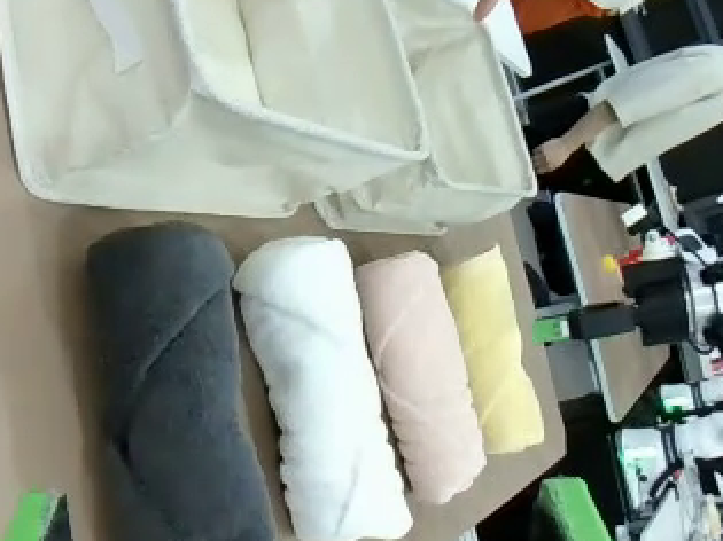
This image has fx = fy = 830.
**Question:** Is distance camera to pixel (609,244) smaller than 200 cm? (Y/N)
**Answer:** N

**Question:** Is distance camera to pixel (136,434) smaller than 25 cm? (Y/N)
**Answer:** N

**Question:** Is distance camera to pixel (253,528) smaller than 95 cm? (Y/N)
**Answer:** Y

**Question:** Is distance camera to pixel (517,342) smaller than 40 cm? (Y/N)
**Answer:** N

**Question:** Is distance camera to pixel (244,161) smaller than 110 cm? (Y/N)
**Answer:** Y

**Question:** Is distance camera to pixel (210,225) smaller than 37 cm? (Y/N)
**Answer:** N

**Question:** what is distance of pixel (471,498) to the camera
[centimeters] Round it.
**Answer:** approximately 84 cm

